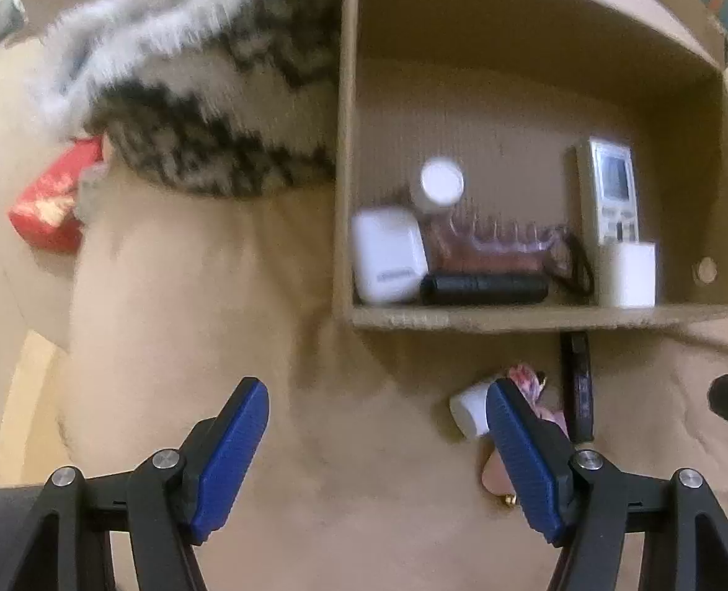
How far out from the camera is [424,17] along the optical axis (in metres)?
0.184

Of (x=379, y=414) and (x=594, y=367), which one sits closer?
(x=379, y=414)

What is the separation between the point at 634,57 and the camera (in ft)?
0.589

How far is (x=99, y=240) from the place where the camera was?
0.227 meters

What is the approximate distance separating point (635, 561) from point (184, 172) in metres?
0.425

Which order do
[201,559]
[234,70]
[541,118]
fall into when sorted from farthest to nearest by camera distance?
[541,118] → [234,70] → [201,559]

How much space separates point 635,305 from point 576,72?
0.580 ft

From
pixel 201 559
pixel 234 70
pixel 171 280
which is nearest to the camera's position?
pixel 201 559

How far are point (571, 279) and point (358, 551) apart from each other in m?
0.221

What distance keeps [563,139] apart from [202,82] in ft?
0.838

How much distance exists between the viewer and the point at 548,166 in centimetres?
24.3

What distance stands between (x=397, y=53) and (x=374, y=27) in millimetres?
35

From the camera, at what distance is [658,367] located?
0.745 feet

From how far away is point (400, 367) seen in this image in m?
0.213

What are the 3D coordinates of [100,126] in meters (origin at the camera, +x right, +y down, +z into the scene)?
(-0.198, -0.123, 0.215)

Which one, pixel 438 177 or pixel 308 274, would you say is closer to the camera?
pixel 438 177

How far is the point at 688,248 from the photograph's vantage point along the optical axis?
0.741 ft

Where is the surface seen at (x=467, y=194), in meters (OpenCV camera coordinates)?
(0.068, -0.066, 0.237)

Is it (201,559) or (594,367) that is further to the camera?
(594,367)

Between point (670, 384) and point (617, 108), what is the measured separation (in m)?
0.237

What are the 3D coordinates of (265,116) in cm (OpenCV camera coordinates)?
(-5.9, -10.6, 20.5)

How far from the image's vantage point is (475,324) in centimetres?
13.6

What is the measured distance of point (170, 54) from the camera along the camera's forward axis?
178 mm
